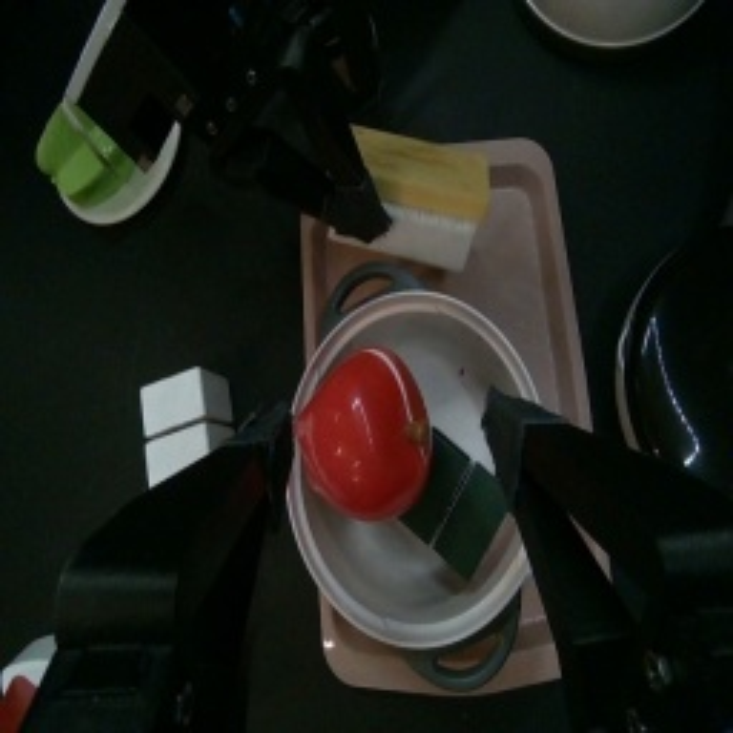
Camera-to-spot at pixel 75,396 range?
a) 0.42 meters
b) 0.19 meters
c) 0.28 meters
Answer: c) 0.28 meters
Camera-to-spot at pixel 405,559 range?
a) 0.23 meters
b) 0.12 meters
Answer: a) 0.23 meters
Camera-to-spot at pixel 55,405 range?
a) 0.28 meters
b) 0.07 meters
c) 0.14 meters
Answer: a) 0.28 meters
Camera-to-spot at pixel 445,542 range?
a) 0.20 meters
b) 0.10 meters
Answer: a) 0.20 meters
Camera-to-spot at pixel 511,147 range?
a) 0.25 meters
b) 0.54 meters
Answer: a) 0.25 meters
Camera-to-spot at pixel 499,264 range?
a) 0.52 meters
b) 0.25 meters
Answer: b) 0.25 meters
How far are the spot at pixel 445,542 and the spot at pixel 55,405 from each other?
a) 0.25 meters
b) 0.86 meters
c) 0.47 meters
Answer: a) 0.25 meters
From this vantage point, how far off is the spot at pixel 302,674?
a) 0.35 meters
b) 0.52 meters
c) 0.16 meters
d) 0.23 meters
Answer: d) 0.23 meters
